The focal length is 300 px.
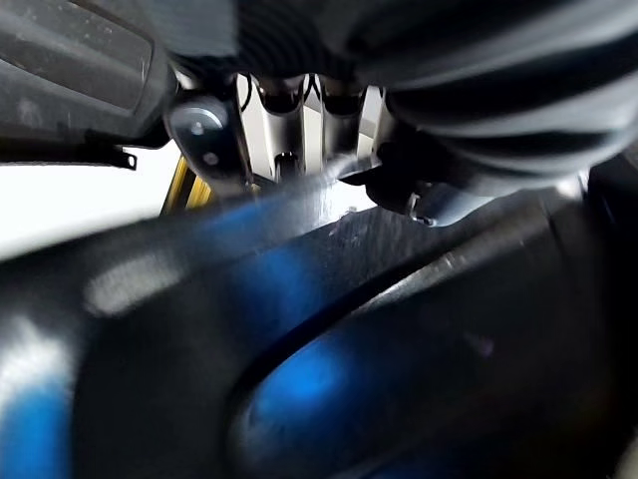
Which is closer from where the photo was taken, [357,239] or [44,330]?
[44,330]

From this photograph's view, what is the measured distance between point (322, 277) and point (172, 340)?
0.066 meters

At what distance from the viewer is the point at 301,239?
133 mm

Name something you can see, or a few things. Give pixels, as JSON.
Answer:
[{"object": "housing", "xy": [348, 380]}]

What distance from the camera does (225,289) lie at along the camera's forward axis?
124mm

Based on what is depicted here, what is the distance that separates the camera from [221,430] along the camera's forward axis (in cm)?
12.3

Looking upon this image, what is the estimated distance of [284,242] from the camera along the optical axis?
5.05 inches

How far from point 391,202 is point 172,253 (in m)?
0.082

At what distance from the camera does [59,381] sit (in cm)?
10.3

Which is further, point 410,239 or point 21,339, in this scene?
point 410,239

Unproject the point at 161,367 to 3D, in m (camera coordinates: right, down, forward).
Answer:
(-0.065, 0.048, 0.119)

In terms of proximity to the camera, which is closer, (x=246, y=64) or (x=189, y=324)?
(x=246, y=64)

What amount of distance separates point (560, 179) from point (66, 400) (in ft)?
0.538

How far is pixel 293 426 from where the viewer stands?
12.7cm

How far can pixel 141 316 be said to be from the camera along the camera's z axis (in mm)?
113

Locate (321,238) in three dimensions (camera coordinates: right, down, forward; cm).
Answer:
(-0.2, -0.4, 13.7)

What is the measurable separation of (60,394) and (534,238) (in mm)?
261

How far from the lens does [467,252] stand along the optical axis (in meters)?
0.182
